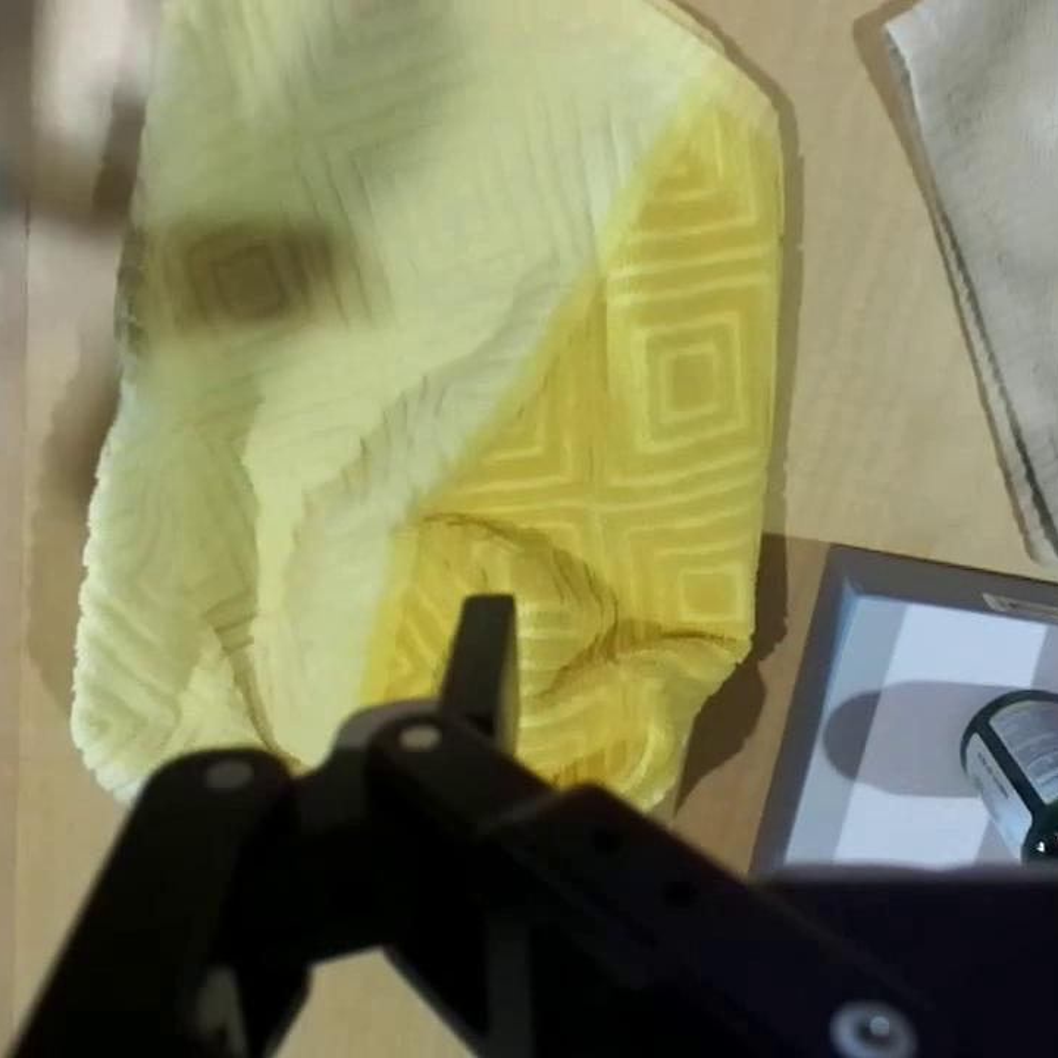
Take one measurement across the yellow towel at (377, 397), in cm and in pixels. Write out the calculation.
True size ≈ 22.3 cm
Edge pixels: (121, 385), (770, 417)
Size in the image = √((770 − 121)² + (417 − 385)²) = 650 px
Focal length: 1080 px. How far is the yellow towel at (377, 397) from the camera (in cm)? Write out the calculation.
Depth = focal length × true size ÷ size in the image = 1080 × 22.3 ÷ 650 = 37.1 cm
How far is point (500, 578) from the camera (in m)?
0.383
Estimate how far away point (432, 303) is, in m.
0.385
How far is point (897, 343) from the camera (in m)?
0.394
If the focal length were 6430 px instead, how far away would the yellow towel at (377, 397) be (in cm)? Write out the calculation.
Depth = focal length × true size ÷ size in the image = 6430 × 22.3 ÷ 650 = 220.6 cm
